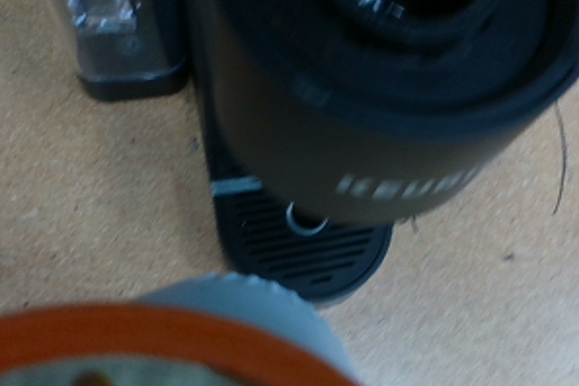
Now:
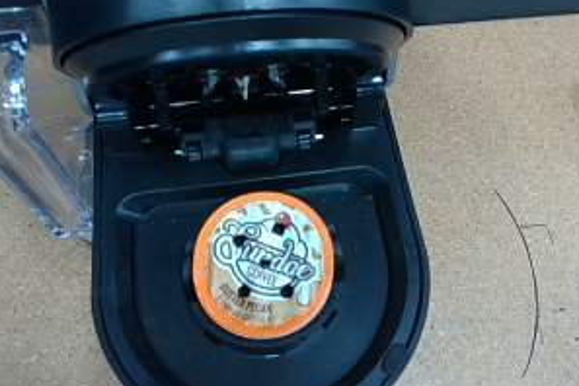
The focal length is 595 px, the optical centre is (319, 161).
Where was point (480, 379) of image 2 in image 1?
[512, 217]
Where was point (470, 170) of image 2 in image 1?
hidden
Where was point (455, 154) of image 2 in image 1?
hidden
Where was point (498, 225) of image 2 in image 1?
hidden
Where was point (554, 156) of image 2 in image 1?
hidden
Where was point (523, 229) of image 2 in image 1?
hidden
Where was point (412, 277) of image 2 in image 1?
out of view
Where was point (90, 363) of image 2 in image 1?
[101, 215]
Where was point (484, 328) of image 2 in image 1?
[513, 169]
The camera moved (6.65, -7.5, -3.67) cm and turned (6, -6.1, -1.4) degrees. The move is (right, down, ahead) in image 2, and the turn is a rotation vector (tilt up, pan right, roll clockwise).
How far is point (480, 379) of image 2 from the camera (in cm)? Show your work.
Same point in image 1: (512, 217)
Lens distortion: small
Without the rotation = (512, 217) rotated by (-6, 6.1, 1.4) degrees = (586, 290)
Shift in x = 586 - 480 = 106 px
Pixels from centre = 586 - 319 = 267 px
Depth = (focal length × move right - pixels from centre × move ahead) / shift = (595 × 6.65 - 267 × (-3.67)) / 106 = (3956.75 - (-979.89)) / 106 = 4936.64 / 106 = 46.6 cm
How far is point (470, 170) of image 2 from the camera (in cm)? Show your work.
Same point in image 1: hidden, so can't triangulate
Depth ≈ 54.4 cm
